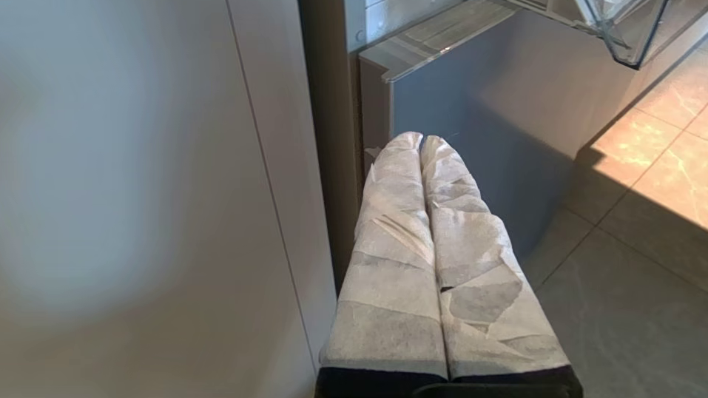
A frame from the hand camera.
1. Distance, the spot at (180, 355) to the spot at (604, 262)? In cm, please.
104.8 centimetres
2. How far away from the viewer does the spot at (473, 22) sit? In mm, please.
507 millimetres
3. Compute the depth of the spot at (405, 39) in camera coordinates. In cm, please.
48.4 centimetres
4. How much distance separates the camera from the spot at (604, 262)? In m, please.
1.212 metres
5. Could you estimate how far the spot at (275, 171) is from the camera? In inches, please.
20.3 inches
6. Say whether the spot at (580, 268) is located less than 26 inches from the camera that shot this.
No
